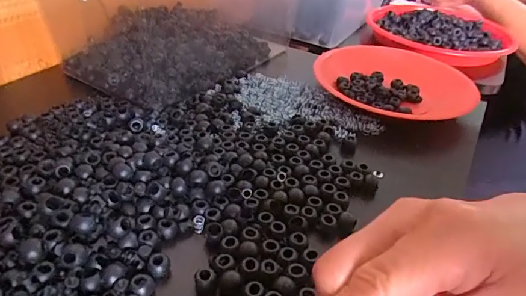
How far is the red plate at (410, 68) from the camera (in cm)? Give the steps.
Edge pixels: (313, 66), (480, 100)
Physical size ≈ 21.1 cm
Apparent size = sqrt((480 - 313)^2 + (100 - 66)^2) = 170 px
Focal length ≈ 390 px
Depth = focal length * physical size / apparent size = 390 * 21.1 / 170 = 48.4 cm
